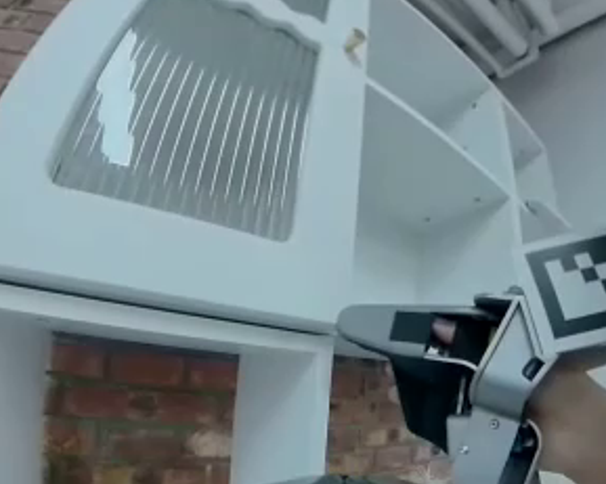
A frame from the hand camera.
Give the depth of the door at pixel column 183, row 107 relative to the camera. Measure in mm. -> around 250mm
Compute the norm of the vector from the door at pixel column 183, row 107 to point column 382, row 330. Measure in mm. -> around 226mm
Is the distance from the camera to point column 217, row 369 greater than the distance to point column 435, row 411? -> yep
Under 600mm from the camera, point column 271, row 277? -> yep
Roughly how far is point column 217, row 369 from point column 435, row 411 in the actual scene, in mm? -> around 388mm
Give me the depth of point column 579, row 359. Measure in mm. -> around 124mm
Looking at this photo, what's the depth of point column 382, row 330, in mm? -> around 194mm
